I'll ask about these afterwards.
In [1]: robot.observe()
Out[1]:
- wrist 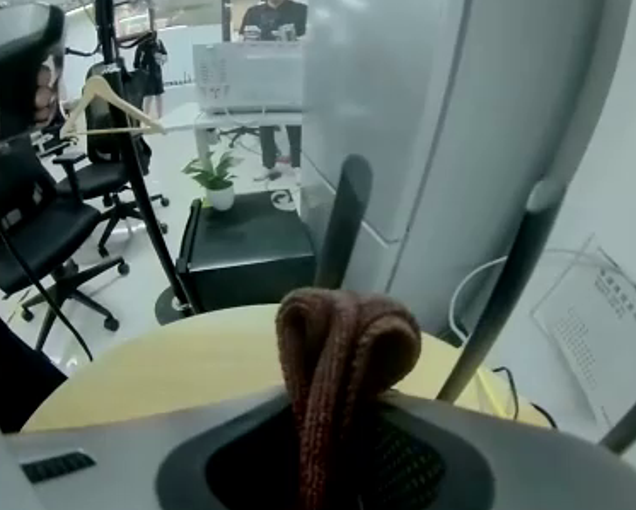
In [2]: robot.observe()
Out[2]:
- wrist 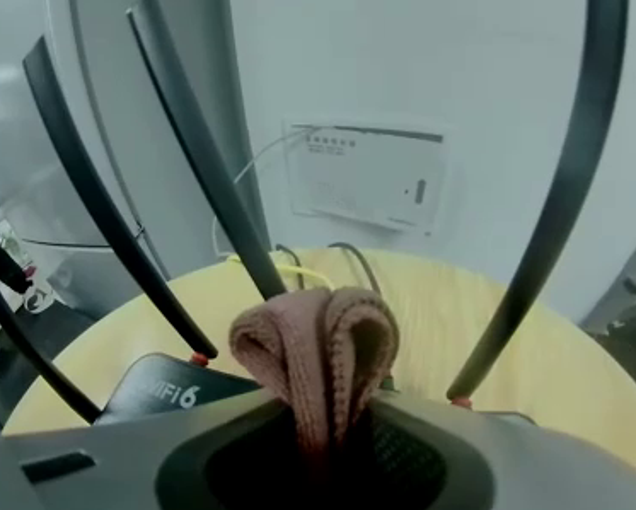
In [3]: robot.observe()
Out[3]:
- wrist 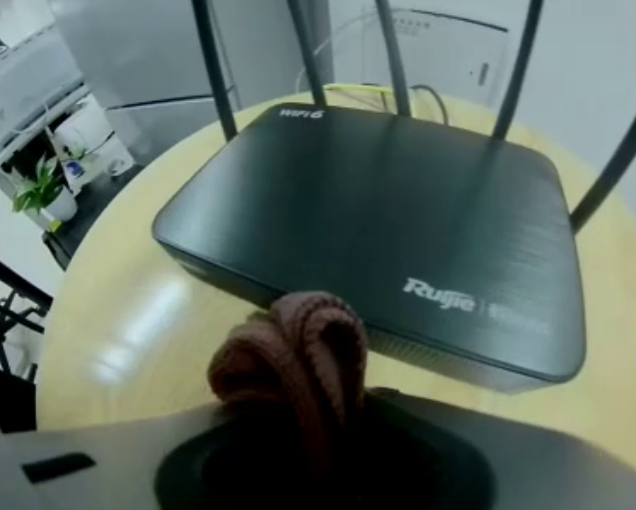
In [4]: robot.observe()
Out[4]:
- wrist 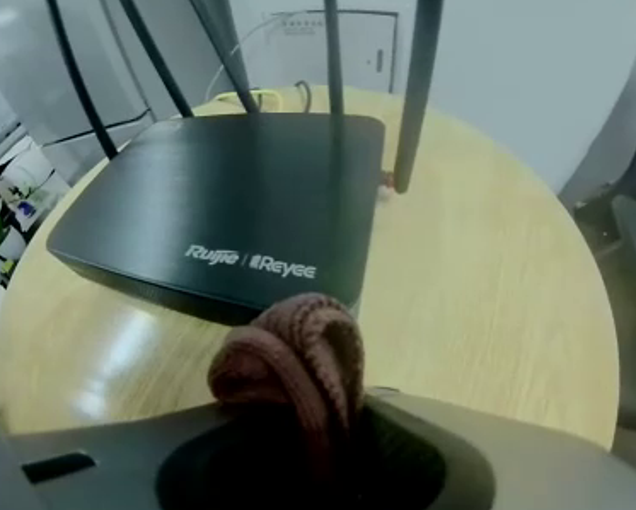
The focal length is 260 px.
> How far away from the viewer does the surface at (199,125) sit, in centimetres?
Approx. 20.0 cm
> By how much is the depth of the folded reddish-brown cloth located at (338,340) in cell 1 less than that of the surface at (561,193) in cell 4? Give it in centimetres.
44.0 cm
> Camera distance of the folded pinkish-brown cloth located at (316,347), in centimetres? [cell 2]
Approx. 7.7 cm
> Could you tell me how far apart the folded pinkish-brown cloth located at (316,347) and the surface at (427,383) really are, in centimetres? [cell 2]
Approx. 13.6 cm
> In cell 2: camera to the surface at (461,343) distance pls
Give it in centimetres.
Approx. 18.7 cm
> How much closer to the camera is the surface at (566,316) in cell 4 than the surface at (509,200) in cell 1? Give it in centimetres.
42.6 cm
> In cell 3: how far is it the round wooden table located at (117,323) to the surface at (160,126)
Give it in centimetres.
Approx. 62.5 cm
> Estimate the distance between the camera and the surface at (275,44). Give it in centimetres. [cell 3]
Approx. 55.9 cm
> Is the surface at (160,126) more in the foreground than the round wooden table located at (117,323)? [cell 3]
No
